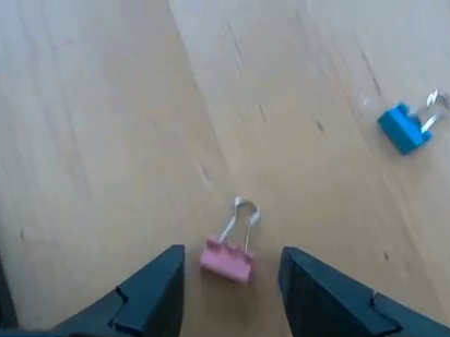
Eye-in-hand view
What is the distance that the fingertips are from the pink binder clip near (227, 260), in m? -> ~0.004 m
